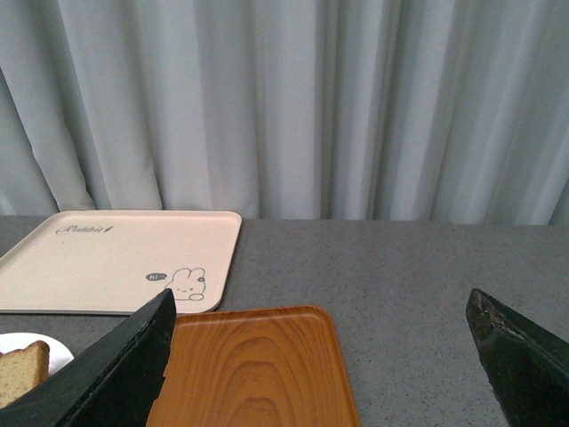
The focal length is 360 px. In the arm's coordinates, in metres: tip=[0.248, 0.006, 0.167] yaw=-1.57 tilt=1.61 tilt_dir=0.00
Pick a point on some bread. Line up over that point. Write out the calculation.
Bread: pixel (22, 370)
Where the gripper would land: below the image
Error right in the image ≈ -0.268 m
Error up in the image ≈ 0.153 m
Image right, in the arm's axes = (cos(yaw), sin(yaw)) = (cos(-1.57), sin(-1.57)) = (0.001, -1.000)
Image up, in the arm's axes = (-sin(yaw), cos(yaw)) = (1.000, 0.001)
Move = error right * image right + error up * image up = -0.268 * (0.001, -1.000) + 0.153 * (1.000, 0.001) = (0.153, 0.268) m
Goal = tip + move = (0.248, 0.006) + (0.153, 0.268) = (0.401, 0.274) m
Distance to move = sqrt(0.153^2 + 0.268^2) = 0.309 m
Lined up already (within 0.02 m)? 0.309 >= 0.02, so no
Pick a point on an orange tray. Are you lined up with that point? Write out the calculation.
Orange tray: pixel (252, 365)
Where the gripper would land: below the image
Error right in the image ≈ -0.053 m
Error up in the image ≈ 0.205 m
Image right, in the arm's axes = (cos(yaw), sin(yaw)) = (cos(-1.57), sin(-1.57)) = (0.001, -1.000)
Image up, in the arm's axes = (-sin(yaw), cos(yaw)) = (1.000, 0.001)
Move = error right * image right + error up * image up = -0.053 * (0.001, -1.000) + 0.205 * (1.000, 0.001) = (0.205, 0.053) m
Goal = tip + move = (0.248, 0.006) + (0.205, 0.053) = (0.453, 0.059) m
Distance to move = sqrt(0.205^2 + 0.053^2) = 0.212 m
Lined up (within 0.02 m)? 0.212 >= 0.02, so no
